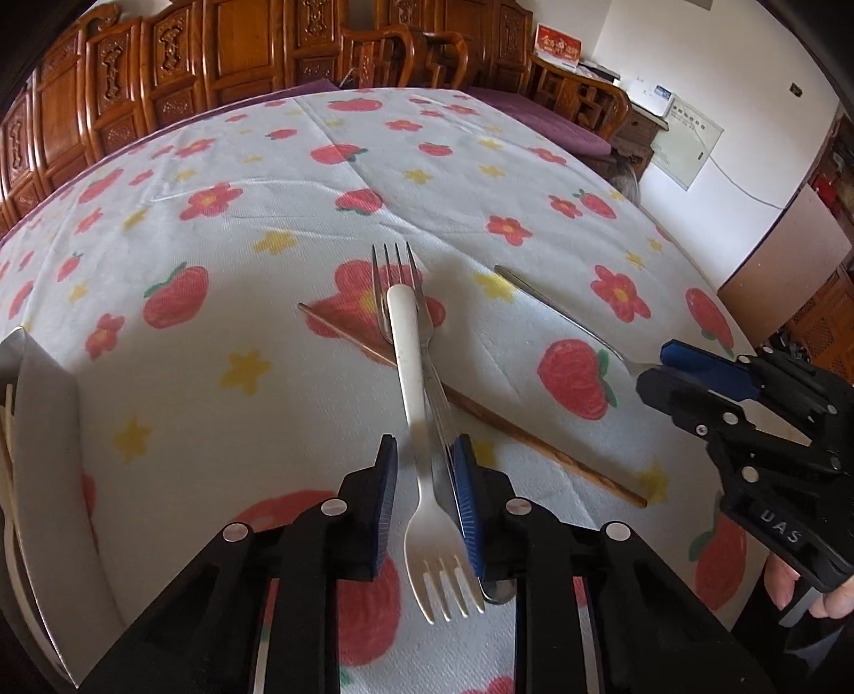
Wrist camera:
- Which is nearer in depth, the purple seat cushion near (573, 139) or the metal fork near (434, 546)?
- the metal fork
